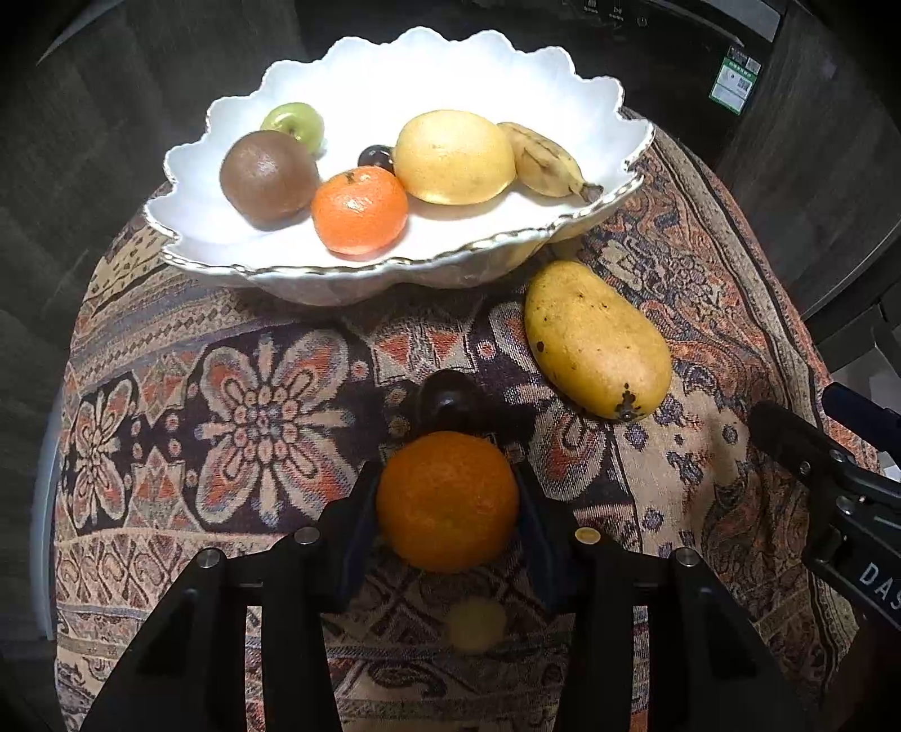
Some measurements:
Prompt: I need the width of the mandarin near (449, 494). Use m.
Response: Around 0.042 m.

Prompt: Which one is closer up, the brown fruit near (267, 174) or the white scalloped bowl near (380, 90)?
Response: The brown fruit.

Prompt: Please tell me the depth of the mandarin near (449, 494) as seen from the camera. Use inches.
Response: Around 3.6 in.

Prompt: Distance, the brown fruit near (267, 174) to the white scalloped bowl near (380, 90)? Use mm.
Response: Around 145 mm.

